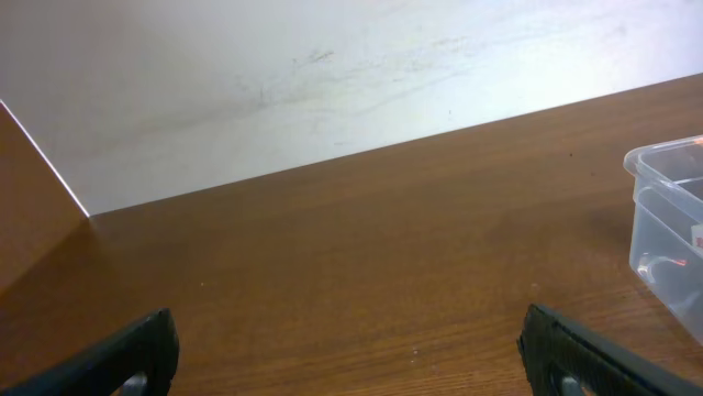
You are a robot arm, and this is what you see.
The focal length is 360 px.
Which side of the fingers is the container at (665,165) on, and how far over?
Right by 8.9 inches.
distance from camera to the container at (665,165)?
10.0 inches.
